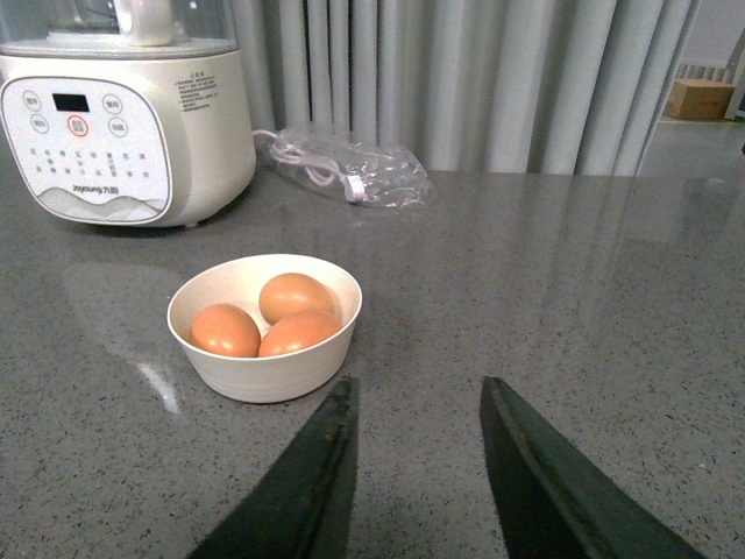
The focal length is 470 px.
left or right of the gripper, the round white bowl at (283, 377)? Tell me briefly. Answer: Looks like left.
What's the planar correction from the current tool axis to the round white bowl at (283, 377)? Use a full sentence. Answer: Move the gripper 58 mm to the left and 103 mm down.
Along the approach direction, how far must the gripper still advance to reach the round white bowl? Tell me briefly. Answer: 121 mm ahead.
